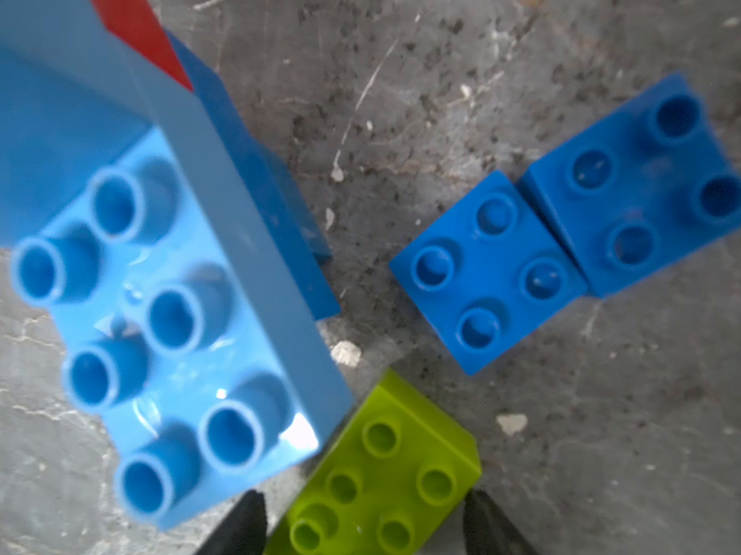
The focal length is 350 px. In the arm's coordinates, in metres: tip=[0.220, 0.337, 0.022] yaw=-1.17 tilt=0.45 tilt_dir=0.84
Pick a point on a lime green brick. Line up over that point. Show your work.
Lime green brick: at (400, 469)
Where the gripper would land: (373, 506)
Error right in the image ≈ 0.009 m
Error up in the image ≈ 0.016 m
Image right, in the arm's axes = (cos(yaw), sin(yaw)) = (cos(-1.17), sin(-1.17)) = (0.390, -0.921)
Image up, in the arm's axes = (-sin(yaw), cos(yaw)) = (0.921, 0.390)
Move = error right × image right + error up × image up = 0.009 × (0.390, -0.921) + 0.016 × (0.921, 0.390) = (0.018, -0.002) m
New position = tip + move = (0.220, 0.337) + (0.018, -0.002) = (0.238, 0.335) m
Length of the move = √(0.018² + (-0.002)²) = 0.018 m
Lined up before the move (within 0.02 m)? 0.018 < 0.02, so yes
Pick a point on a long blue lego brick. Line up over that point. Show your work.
Long blue lego brick: at (636, 193)
Where the gripper would land: (373, 506)
Error right in the image ≈ 0.055 m
Error up in the image ≈ 0.074 m
Image right, in the arm's axes = (cos(yaw), sin(yaw)) = (cos(-1.17), sin(-1.17)) = (0.390, -0.921)
Image up, in the arm's axes = (-sin(yaw), cos(yaw)) = (0.921, 0.390)
Move = error right × image right + error up × image up = 0.055 × (0.390, -0.921) + 0.074 × (0.921, 0.390) = (0.090, -0.022) m
New position = tip + move = (0.220, 0.337) + (0.090, -0.022) = (0.310, 0.315) m
Length of the move = √(0.090² + (-0.022)²) = 0.093 m
Lined up before the move (within 0.02 m)? 0.093 ≥ 0.02, so no
